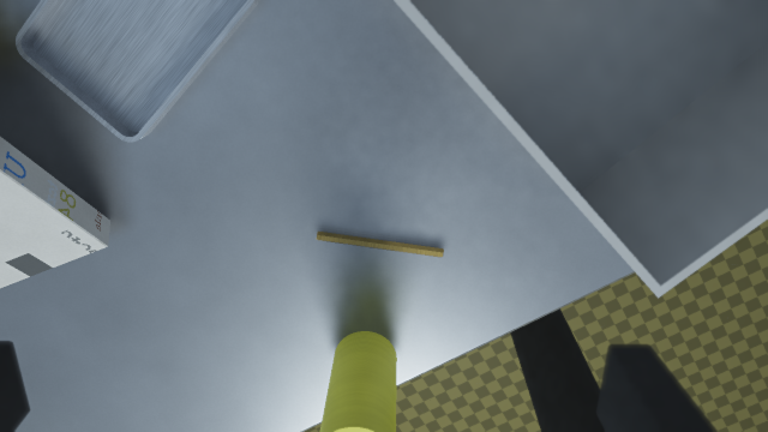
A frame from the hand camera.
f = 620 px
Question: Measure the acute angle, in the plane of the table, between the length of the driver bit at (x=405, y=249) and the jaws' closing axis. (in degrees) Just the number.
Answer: 7

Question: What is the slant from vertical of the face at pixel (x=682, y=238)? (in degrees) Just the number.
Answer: 0

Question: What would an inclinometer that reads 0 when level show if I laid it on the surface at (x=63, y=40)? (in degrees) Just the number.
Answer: 0

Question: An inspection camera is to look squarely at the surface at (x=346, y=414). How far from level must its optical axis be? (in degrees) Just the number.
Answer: 0

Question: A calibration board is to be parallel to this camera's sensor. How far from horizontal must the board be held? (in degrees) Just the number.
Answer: 20

